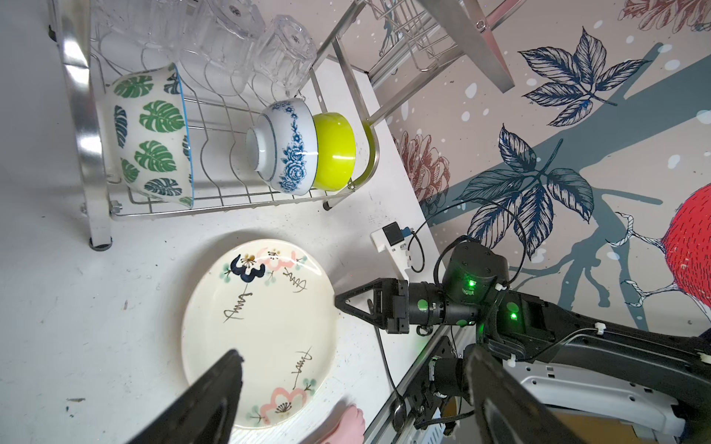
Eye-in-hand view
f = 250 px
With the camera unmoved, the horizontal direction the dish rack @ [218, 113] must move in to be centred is right.
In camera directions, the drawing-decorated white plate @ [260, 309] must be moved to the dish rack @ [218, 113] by 9 centimeters left, 26 centimeters up and 7 centimeters forward.
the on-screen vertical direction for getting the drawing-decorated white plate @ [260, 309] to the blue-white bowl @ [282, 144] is up
